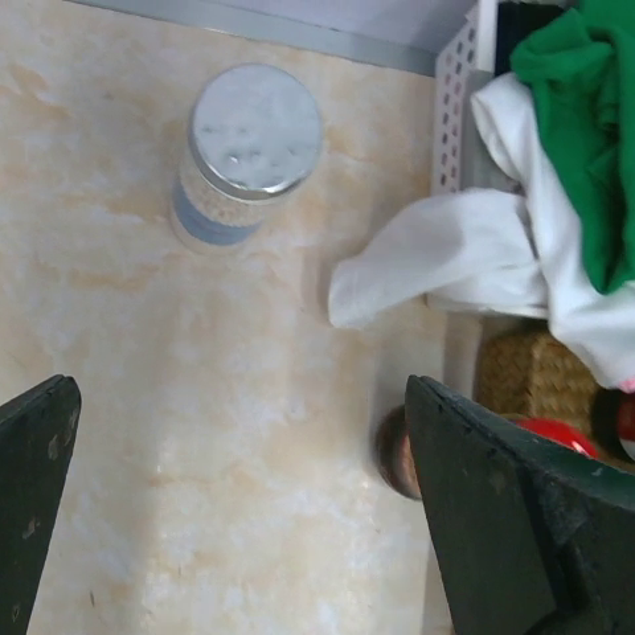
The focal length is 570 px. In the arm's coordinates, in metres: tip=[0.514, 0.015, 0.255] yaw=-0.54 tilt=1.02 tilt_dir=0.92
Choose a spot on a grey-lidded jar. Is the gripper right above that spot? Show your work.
Grey-lidded jar: at (255, 126)
Where the gripper would land: (176, 397)
Error right in the image ≈ 0.020 m
Error up in the image ≈ 0.112 m
Image right, in the arm's axes = (cos(yaw), sin(yaw)) = (cos(-0.54), sin(-0.54)) = (0.858, -0.514)
Image up, in the arm's axes = (-sin(yaw), cos(yaw)) = (0.514, 0.858)
Move = error right * image right + error up * image up = 0.020 * (0.858, -0.514) + 0.112 * (0.514, 0.858) = (0.075, 0.086) m
Target = tip + move = (0.514, 0.015) + (0.075, 0.086) = (0.589, 0.101) m
Distance to move = sqrt(0.075^2 + 0.086^2) = 0.114 m
Lined up (within 0.02 m)? 0.114 >= 0.02, so no
